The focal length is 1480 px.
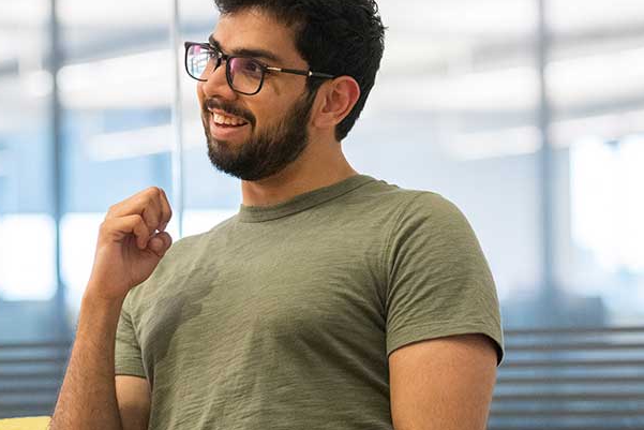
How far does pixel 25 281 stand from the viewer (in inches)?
240

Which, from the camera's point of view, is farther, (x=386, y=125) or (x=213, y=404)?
(x=386, y=125)

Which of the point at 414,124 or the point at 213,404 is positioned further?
the point at 414,124

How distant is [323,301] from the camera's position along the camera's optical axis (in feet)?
7.77

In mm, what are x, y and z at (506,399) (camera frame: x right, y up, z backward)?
(728, -729, -5843)

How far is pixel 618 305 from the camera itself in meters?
5.73

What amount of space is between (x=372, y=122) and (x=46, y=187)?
1351 millimetres

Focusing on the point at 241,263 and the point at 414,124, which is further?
the point at 414,124

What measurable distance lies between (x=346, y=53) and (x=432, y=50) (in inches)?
132

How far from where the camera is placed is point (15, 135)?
6.13 metres

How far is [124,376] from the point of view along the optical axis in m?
2.62

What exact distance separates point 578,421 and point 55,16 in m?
2.68

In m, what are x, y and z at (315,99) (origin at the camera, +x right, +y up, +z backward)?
(-0.01, 0.20, -2.59)

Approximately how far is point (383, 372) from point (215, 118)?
1.77 ft

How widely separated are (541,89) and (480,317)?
12.1ft

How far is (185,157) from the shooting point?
6174 millimetres

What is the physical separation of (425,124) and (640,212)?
93cm

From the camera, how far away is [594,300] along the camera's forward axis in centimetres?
576

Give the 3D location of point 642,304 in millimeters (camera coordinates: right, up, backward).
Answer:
(1244, -347, -5704)

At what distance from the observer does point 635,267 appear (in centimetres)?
567

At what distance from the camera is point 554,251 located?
5.77m
